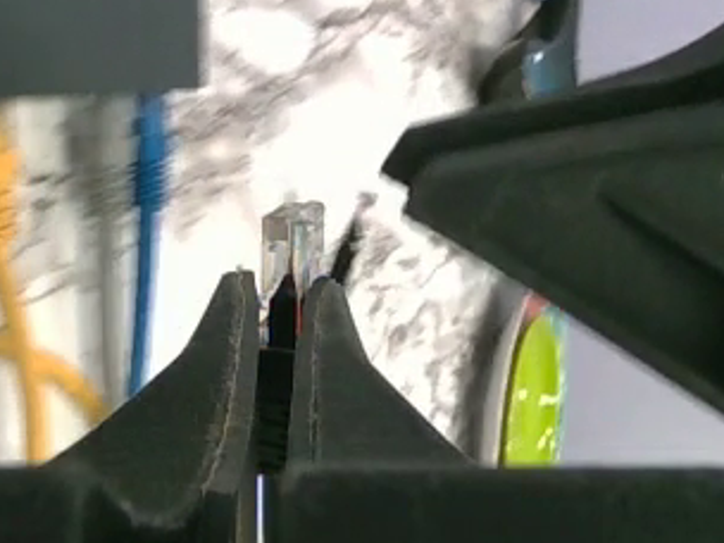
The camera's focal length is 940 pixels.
closer one (pixel x=208, y=117, pixel x=434, y=84): Pixel x=208, y=117
pixel x=129, y=225 camera depth: 11.1 in
pixel x=467, y=341 vs pixel x=82, y=27 nearer camera: Pixel x=82, y=27
